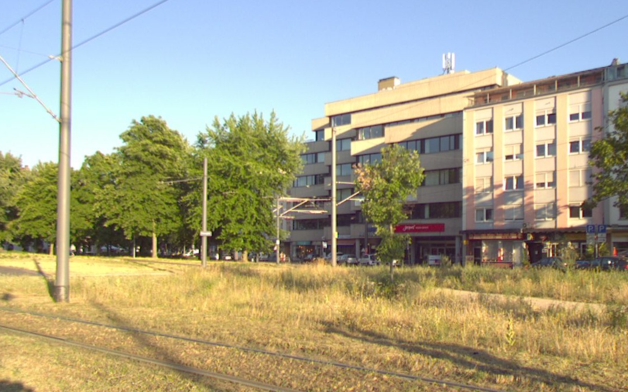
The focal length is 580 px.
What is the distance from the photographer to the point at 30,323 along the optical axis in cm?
1279

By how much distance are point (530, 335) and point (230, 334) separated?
17.4 ft

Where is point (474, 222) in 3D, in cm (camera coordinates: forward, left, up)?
(5943, -1668, -270)

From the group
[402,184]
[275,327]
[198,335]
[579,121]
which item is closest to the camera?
[198,335]

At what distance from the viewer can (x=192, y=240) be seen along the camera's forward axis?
233 ft

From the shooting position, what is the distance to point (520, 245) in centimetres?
5567

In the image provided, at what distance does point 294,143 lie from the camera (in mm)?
64450

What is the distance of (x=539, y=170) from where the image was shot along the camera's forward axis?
54.8 meters

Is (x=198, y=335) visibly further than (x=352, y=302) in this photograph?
No

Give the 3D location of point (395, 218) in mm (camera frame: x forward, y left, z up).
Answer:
(17533, -2496, -661)

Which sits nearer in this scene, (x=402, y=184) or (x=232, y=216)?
(x=402, y=184)

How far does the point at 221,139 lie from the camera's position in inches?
2553

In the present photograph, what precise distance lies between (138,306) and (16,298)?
5782mm

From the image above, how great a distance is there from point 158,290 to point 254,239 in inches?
1534

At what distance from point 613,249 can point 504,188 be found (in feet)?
39.3

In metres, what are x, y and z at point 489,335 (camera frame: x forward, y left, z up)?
(10.17, -3.15, -2.43)

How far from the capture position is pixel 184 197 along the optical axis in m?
70.0

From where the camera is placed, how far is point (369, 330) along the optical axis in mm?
11076

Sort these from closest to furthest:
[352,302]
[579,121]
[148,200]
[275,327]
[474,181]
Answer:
[275,327], [352,302], [579,121], [474,181], [148,200]

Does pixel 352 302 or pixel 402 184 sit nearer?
pixel 352 302

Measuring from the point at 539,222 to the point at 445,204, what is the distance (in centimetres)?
1591

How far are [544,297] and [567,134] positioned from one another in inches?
1527

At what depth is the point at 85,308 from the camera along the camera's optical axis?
16.0 metres
